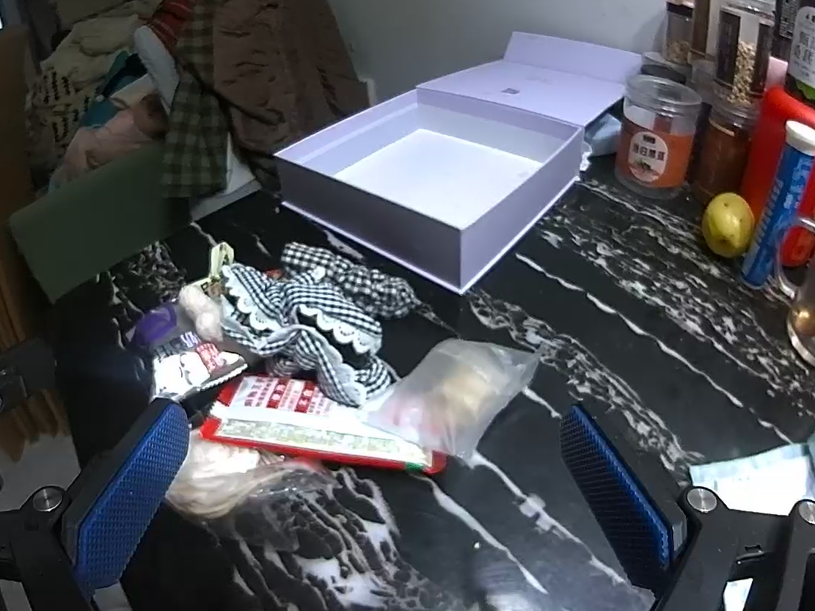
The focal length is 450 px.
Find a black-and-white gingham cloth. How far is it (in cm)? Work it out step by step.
Position in the image: (385, 295)
Edge pixels: (282, 256), (415, 308)
Size in the image = √((415 − 282)² + (308 − 256)²) = 143 px
True size ≈ 9.9 cm
Depth = focal length × true size / size in the image = 450 × 9.9 / 143 = 31.2 cm
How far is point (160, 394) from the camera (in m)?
0.23
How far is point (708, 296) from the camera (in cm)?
29.5
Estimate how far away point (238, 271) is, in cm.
28.4
